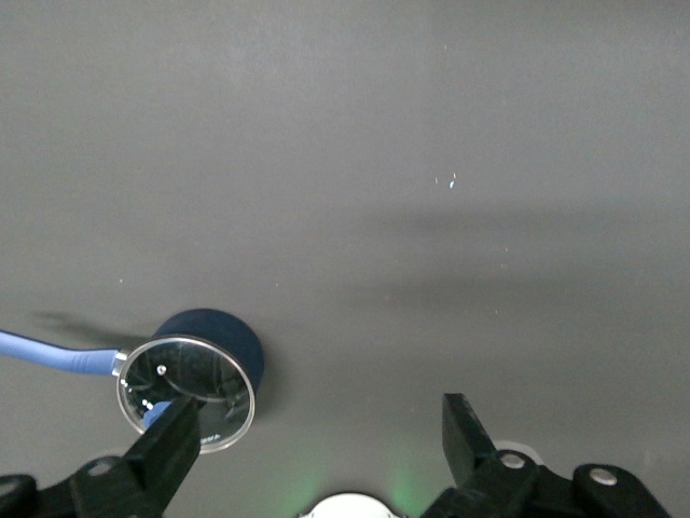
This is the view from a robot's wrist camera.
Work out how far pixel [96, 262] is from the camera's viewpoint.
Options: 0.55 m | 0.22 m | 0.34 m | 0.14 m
0.55 m
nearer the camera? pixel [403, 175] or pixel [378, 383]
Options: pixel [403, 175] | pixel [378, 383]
pixel [403, 175]
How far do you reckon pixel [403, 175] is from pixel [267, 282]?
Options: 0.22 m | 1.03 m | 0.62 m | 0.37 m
0.22 m
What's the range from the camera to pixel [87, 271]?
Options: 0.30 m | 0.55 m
0.55 m
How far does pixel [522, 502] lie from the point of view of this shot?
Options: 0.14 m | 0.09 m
0.09 m
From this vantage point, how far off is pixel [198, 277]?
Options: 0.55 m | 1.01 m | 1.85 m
0.55 m
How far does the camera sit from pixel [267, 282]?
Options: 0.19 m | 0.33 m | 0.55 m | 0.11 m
0.55 m
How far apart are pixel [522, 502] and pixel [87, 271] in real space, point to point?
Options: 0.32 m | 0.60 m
0.60 m
